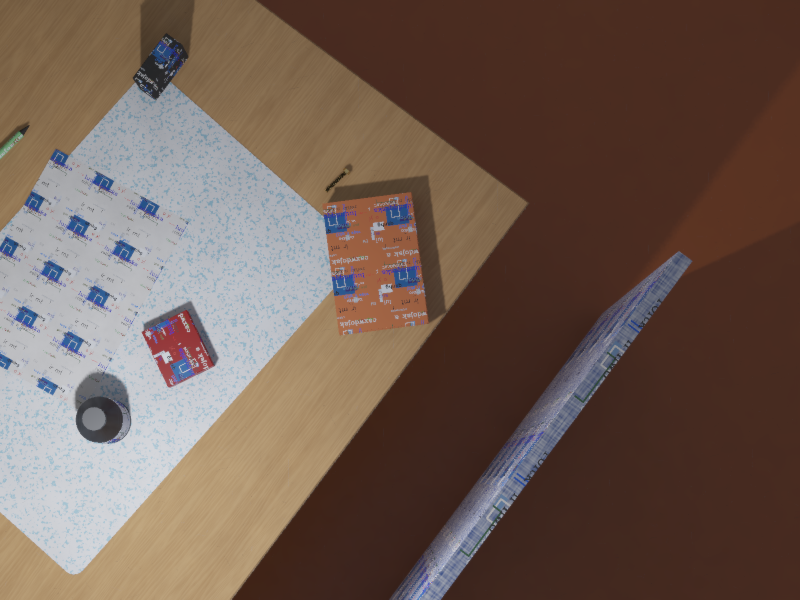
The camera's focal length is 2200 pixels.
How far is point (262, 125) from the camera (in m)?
3.027
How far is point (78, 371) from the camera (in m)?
3.000
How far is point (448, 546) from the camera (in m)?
2.885
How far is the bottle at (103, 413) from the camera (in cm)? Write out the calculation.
Actual size ≈ 5.9 cm
Edge pixels: (103, 397), (103, 442)
Size in the image = 442 - 397 = 45 px
Depth = focal length × actual size / size in the image = 2200 × 5.9 / 45 = 288.4 cm
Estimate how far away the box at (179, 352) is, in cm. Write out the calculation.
Actual size ≈ 8.4 cm
Edge pixels: (164, 321), (191, 377)
Size in the image = √((191 - 164)² + (377 - 321)²) = 62 px
Depth = focal length × actual size / size in the image = 2200 × 8.4 / 62 = 298.1 cm
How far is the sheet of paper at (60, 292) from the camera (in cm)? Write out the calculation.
Actual size ≈ 29.6 cm
Edge pixels: (15, 374), (121, 185)
Size in the image = √((121 - 15)² + (374 - 185)²) = 217 px
Depth = focal length × actual size / size in the image = 2200 × 29.6 / 217 = 300.1 cm
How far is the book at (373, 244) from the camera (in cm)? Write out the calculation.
Actual size ≈ 17.9 cm
Edge pixels: (367, 198), (384, 329)
Size in the image = √((384 - 367)² + (329 - 198)²) = 132 px
Depth = focal length × actual size / size in the image = 2200 × 17.9 / 132 = 298.3 cm
